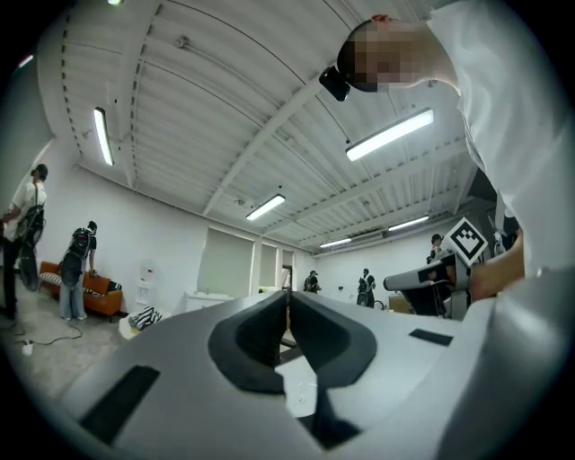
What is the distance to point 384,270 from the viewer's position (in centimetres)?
401.1

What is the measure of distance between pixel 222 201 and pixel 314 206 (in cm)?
216.7

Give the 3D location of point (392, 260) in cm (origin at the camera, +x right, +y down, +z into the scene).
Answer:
(359.1, 115.0, 394.7)

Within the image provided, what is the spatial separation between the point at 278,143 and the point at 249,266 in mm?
3478

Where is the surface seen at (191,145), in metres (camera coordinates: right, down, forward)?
(-1.445, -1.228, 1.580)

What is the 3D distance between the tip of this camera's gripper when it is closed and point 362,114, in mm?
2021

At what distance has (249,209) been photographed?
10.800 feet

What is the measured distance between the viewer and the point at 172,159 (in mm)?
1726

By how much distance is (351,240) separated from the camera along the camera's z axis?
4694mm

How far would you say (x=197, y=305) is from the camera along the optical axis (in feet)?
7.233

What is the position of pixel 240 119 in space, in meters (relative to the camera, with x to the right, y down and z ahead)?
(-0.590, -1.326, 1.343)

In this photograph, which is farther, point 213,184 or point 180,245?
point 180,245

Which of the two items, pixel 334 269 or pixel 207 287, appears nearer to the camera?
pixel 207 287

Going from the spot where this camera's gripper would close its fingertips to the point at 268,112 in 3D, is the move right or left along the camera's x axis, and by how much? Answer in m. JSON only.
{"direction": "left", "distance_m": 0.246}

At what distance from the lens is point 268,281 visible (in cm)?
432.3

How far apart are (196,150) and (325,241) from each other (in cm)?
460.7

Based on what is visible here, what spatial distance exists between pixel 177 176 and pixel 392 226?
5417 millimetres

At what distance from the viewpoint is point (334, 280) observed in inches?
198.84

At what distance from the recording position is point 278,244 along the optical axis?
5.078 meters

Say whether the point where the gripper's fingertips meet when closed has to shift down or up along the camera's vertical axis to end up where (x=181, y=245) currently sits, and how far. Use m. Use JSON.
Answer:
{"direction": "down", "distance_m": 0.365}

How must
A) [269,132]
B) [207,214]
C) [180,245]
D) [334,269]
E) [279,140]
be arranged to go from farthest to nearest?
[334,269] → [207,214] → [180,245] → [279,140] → [269,132]

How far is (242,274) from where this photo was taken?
147.40 inches

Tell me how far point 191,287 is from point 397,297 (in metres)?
5.423

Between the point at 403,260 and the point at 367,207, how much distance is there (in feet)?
8.355

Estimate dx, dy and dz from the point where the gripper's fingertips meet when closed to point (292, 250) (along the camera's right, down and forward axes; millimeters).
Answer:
(147, 837, 5216)

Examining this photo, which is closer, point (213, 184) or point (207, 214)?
point (213, 184)

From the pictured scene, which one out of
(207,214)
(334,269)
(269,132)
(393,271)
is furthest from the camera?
(334,269)
